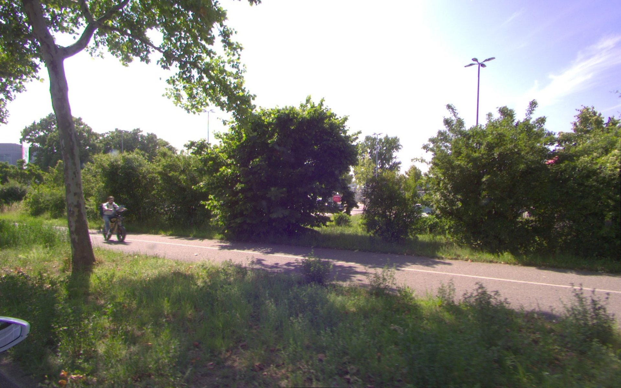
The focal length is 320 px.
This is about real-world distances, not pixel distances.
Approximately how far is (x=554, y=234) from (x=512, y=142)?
252 centimetres

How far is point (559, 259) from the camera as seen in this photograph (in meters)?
7.33

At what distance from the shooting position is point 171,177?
1532 centimetres

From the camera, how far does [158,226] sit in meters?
16.6

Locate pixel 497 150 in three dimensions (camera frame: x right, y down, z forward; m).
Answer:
(4.75, -1.20, 8.06)

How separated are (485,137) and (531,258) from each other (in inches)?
130

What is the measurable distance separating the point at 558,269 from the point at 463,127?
4.56 m

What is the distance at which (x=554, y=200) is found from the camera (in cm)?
842

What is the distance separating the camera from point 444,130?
9486mm

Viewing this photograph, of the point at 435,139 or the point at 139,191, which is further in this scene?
the point at 139,191

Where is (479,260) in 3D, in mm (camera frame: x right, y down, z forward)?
(4125, 1425, 7774)

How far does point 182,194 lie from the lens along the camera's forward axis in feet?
50.0

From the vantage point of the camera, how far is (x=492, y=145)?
837 cm

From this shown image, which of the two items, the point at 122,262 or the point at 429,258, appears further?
the point at 429,258

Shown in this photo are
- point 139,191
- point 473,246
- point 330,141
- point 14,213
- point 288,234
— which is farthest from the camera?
point 14,213

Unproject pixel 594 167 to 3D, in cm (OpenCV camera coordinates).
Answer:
(673, -75, 754)

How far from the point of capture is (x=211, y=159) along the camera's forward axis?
40.3 ft

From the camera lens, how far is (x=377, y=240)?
10.2 meters

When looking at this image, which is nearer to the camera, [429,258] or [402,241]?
[429,258]

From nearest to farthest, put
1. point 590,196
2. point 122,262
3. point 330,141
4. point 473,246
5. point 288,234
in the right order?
point 122,262
point 590,196
point 473,246
point 330,141
point 288,234

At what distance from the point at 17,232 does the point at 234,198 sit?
6629 mm

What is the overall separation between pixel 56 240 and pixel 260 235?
19.5 feet

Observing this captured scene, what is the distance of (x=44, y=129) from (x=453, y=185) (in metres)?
98.9
